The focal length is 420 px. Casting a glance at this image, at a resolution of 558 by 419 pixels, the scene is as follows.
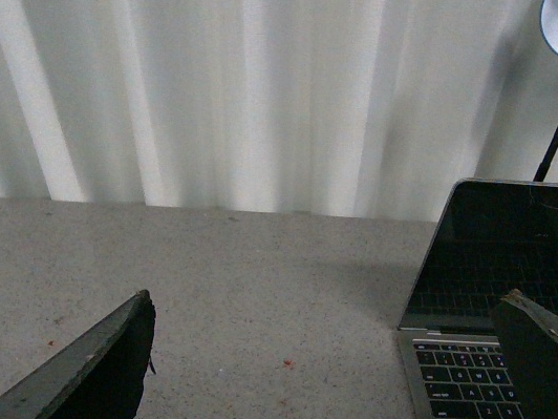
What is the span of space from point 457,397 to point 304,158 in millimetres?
385

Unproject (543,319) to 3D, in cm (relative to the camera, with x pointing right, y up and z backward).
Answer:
(5.5, -2.3, -8.5)

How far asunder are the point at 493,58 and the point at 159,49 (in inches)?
16.69

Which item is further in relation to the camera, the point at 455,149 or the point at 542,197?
the point at 455,149

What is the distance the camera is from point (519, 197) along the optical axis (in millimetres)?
316

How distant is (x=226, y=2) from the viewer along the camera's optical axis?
0.513m

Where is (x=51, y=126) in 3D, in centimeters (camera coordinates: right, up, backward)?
(-31.8, 11.6, -59.1)

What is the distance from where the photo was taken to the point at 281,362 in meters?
0.414

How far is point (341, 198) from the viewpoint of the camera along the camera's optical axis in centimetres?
64.3

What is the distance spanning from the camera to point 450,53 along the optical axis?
1.780 feet

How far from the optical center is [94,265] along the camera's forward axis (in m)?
0.536

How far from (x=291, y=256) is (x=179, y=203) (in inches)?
8.63

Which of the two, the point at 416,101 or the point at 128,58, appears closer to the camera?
the point at 128,58

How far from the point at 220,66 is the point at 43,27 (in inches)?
8.85

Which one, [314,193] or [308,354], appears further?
[314,193]

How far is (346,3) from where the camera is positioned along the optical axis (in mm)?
510

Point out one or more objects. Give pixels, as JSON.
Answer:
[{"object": "laptop", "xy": [476, 381]}]

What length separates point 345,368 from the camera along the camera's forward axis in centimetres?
41.2
